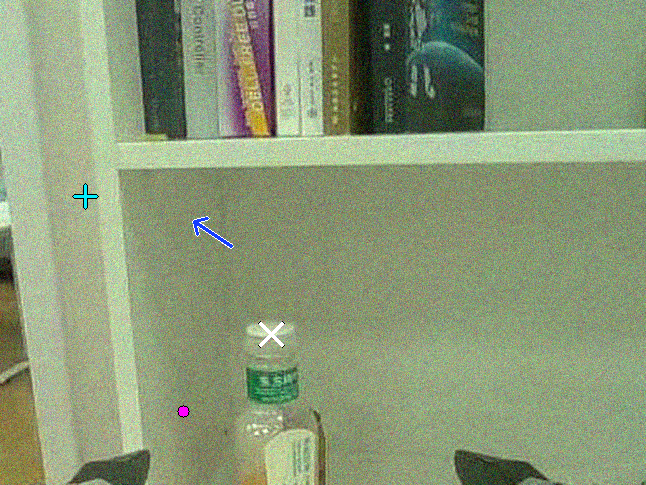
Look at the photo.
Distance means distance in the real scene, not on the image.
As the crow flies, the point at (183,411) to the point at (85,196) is 28.4 centimeters.
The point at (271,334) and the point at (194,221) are 16.8 centimeters apart.
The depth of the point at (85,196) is 71.3 centimeters.
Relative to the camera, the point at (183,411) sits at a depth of 57.0 centimeters.
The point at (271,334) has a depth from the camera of 48.7 centimeters.
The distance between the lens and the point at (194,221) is 60.5 centimeters.
